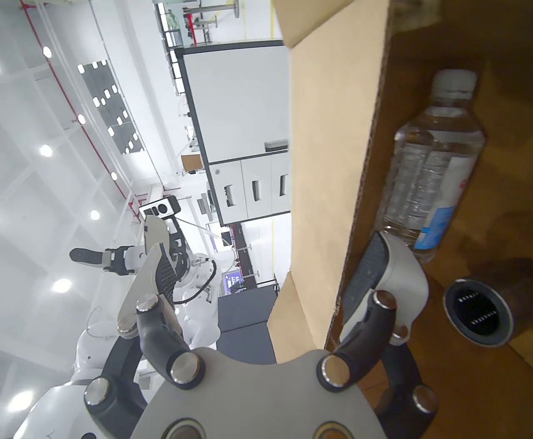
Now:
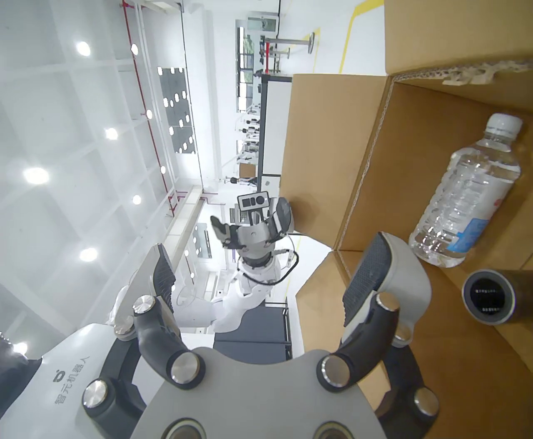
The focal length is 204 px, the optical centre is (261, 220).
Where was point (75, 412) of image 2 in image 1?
out of view
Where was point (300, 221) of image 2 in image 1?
moved
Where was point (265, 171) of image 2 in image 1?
[210, 159]
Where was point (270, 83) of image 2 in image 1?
[186, 58]
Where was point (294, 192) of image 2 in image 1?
moved
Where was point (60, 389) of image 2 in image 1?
out of view
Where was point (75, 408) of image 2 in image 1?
out of view
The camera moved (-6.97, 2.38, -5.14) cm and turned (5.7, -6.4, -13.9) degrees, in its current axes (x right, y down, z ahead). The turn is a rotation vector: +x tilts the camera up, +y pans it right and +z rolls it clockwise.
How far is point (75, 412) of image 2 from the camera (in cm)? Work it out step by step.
Same point in image 1: out of view, so can't triangulate
Depth by eye ≈ 27.1 cm
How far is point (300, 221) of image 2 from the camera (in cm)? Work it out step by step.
Same point in image 1: it moved, so can't triangulate
Depth by eye ≈ 36.8 cm
